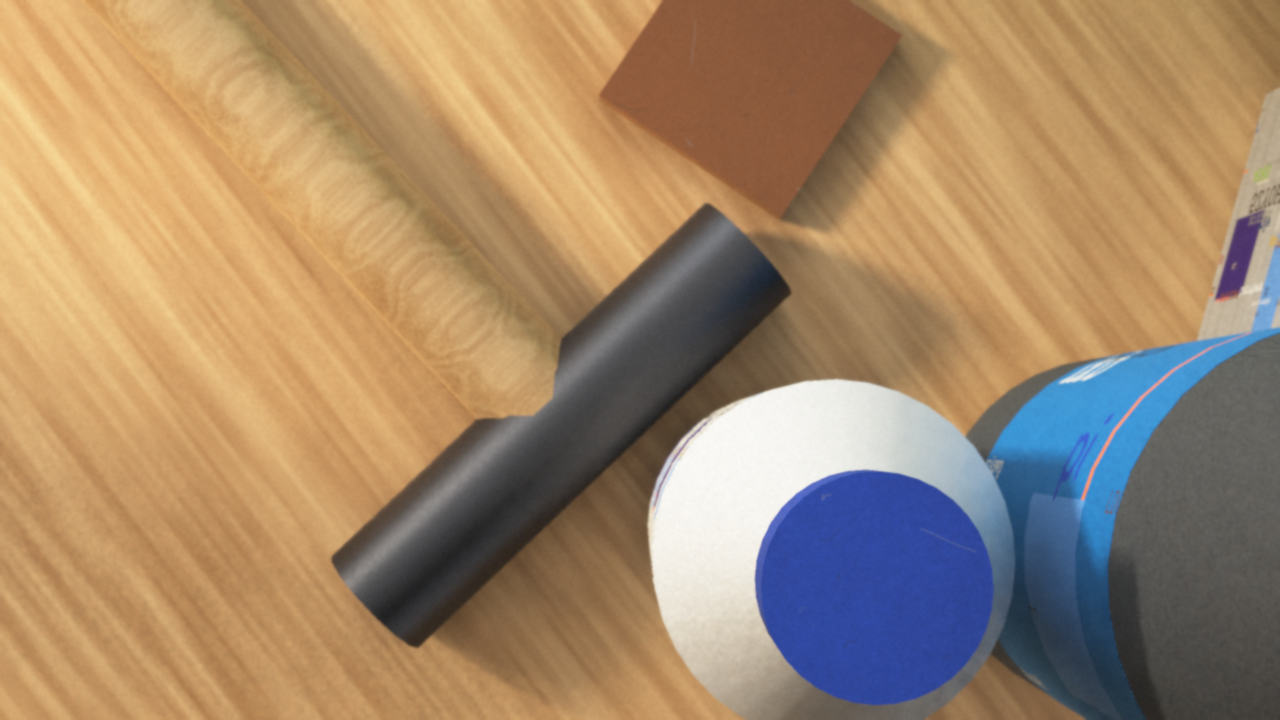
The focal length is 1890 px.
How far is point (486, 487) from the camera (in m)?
0.39
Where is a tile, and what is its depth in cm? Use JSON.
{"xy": [750, 85], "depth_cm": 41.3}
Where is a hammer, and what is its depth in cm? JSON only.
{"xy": [454, 313], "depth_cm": 39.2}
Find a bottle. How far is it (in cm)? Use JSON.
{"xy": [830, 554], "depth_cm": 24.3}
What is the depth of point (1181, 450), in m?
0.25
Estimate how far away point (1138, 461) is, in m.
0.27
